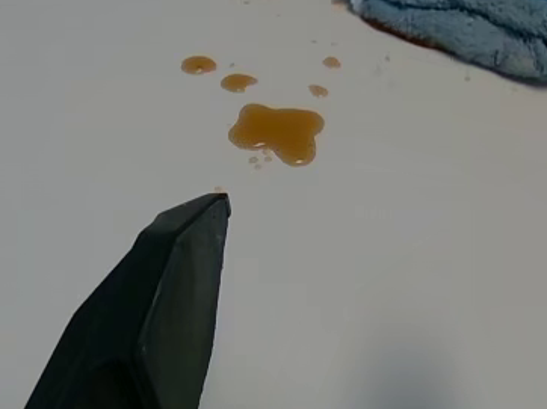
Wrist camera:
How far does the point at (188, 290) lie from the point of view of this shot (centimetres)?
The point at (188, 290) sits about 10.2 cm away.
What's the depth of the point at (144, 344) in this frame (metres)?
Maybe 0.083 m.
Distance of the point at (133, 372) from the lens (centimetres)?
The depth is 8.1 cm.
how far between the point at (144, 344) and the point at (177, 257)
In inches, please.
It comes to 0.7 in.
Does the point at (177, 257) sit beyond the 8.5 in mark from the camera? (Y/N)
N
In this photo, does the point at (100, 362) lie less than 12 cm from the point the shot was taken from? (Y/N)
Y
